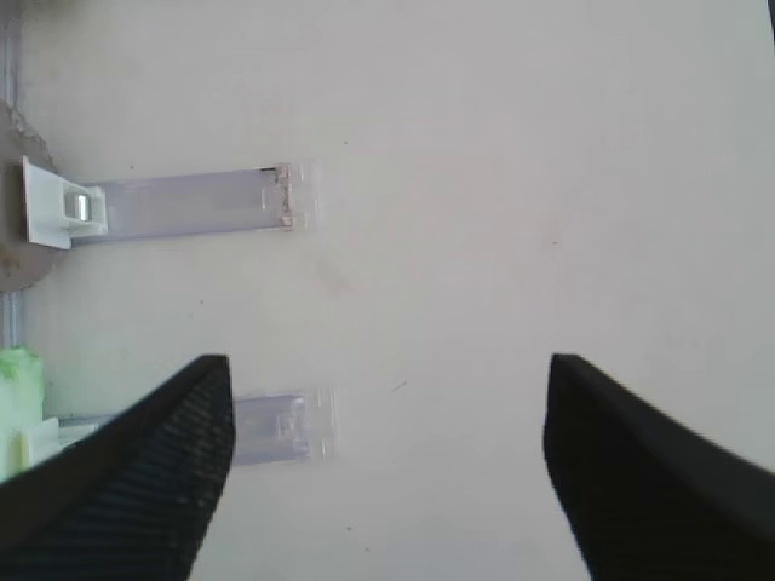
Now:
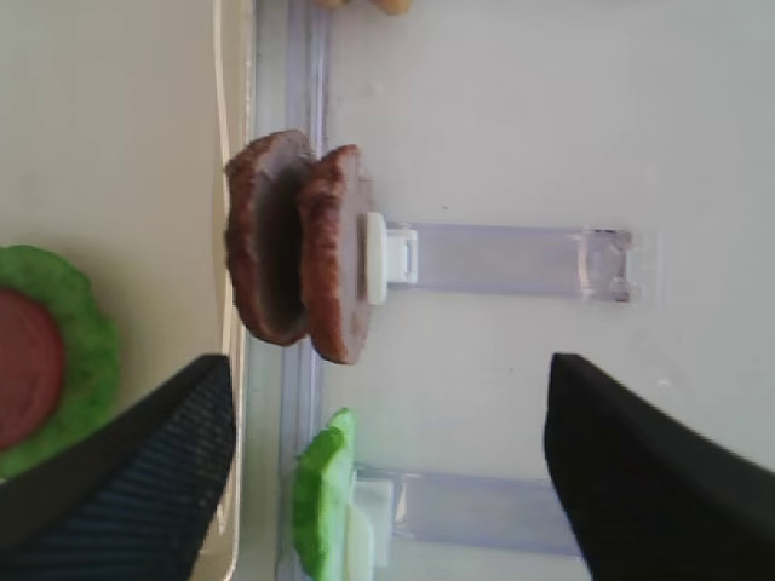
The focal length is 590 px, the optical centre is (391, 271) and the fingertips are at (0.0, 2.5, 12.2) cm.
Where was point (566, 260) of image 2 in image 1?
[239, 199]
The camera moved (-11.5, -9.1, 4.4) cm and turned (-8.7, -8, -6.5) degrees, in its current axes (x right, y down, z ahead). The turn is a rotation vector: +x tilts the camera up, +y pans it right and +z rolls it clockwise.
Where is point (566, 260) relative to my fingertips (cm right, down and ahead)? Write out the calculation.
Match in image 1: (239, 199)
Lens distortion: small
With the camera's turn undone = (239, 199) rotated by (8.7, 8, 6.5) degrees = (335, 96)
Parallax in x = 335 - 566 = -231 px
Pixels from centre = 335 - 391 = -56 px
Depth = (focal length × move right - pixels from centre × move ahead) / parallax = (590 × (-11.5) - (-56) × 4.4) / (-231) = (-6785 - (-246.4)) / (-231) = -6538.6 / (-231) = 28.3 cm
Right of the camera = (x - centre x) × depth / focal length = (566 - 391) × 28.3 / 590 = 8.4 cm
Down from the camera = (y - centre y) × depth / focal length = (260 - 271) × 28.3 / 590 = -0.5 cm
Offset = (right, down, depth) - fingertips = (8.4, -0.5, 28.3) - (0.0, 2.5, 12.2) = (8.4, -3.0, 16.1) cm
Between the fingers? no
